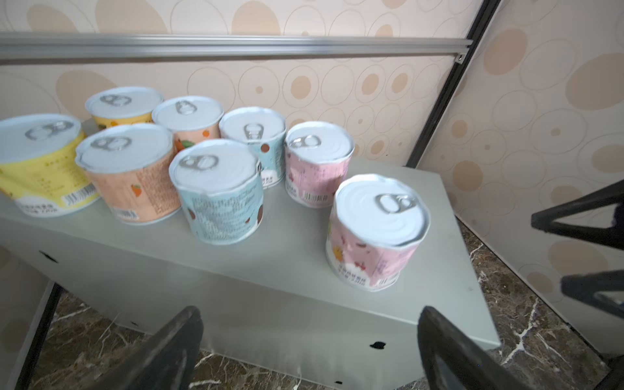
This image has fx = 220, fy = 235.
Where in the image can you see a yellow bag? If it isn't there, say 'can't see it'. can't see it
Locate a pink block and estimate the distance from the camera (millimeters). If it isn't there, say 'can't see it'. can't see it
